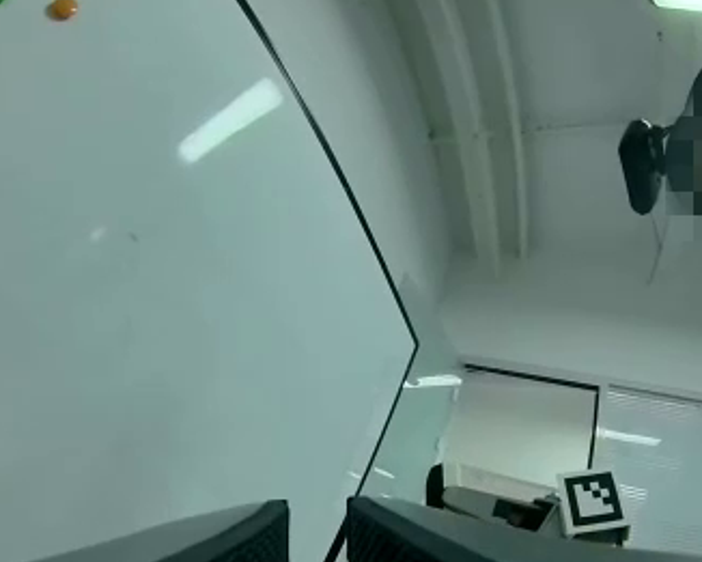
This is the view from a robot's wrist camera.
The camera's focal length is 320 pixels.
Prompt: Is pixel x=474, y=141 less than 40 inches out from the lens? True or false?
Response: false

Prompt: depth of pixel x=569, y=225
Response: 2396 millimeters

